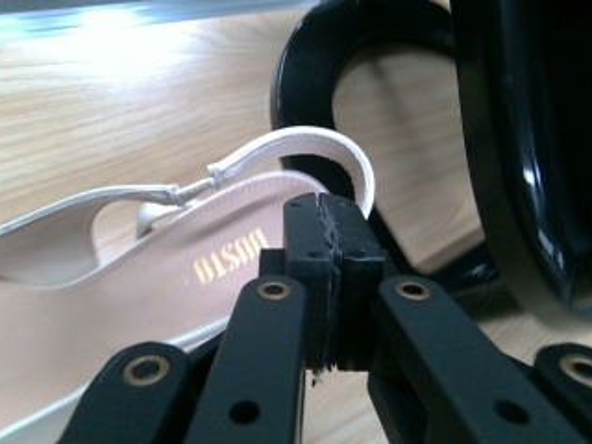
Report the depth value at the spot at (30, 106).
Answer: 20.3 centimetres, roughly.
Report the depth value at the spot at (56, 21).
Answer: 22.9 centimetres, roughly.
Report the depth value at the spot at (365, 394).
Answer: 20.9 centimetres, roughly.
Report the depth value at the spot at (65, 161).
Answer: 19.9 centimetres, roughly.
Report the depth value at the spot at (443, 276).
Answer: 24.5 centimetres, roughly.
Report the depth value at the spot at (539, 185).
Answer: 12.7 centimetres, roughly.
